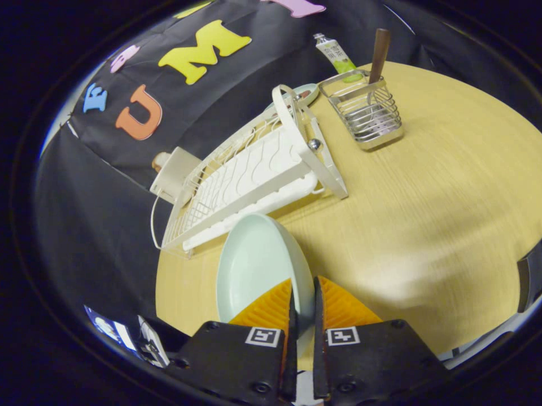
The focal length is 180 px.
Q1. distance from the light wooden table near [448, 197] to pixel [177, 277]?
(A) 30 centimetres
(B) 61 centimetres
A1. B

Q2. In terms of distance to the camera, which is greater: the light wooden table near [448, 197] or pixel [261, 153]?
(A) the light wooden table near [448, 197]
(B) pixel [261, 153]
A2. B

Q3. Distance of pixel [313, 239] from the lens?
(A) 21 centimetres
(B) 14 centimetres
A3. A

